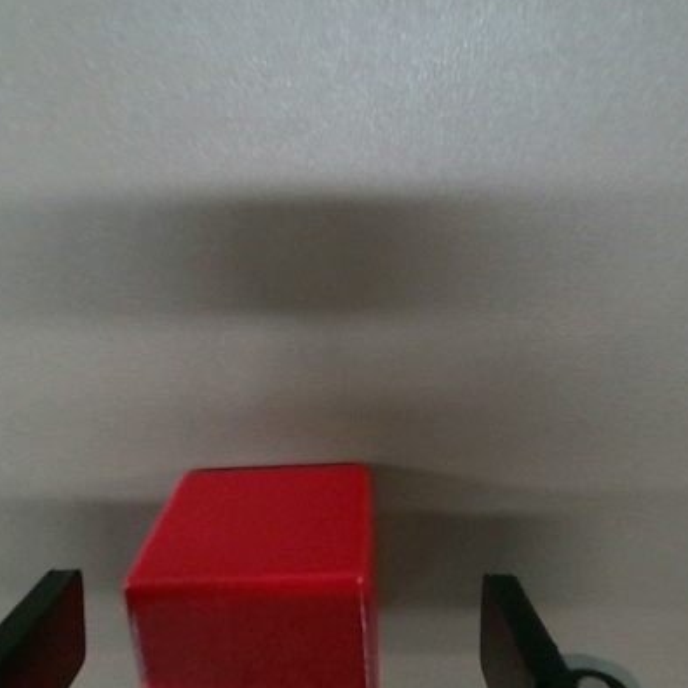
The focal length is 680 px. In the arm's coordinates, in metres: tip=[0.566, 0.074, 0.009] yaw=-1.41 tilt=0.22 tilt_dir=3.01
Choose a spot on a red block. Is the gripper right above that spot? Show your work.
Red block: pixel (249, 586)
Where the gripper would land: (285, 588)
Error right in the image ≈ -0.002 m
Error up in the image ≈ 0.023 m
Image right, in the arm's axes = (cos(yaw), sin(yaw)) = (cos(-1.41), sin(-1.41)) = (0.160, -0.987)
Image up, in the arm's axes = (-sin(yaw), cos(yaw)) = (0.987, 0.160)
Move = error right × image right + error up × image up = -0.002 × (0.160, -0.987) + 0.023 × (0.987, 0.160) = (0.022, 0.006) m
New position = tip + move = (0.566, 0.074) + (0.022, 0.006) = (0.588, 0.080) m
Length of the move = √(0.022² + 0.006²) = 0.023 m
Lined up (within 0.02 m)? 0.023 ≥ 0.02, so no
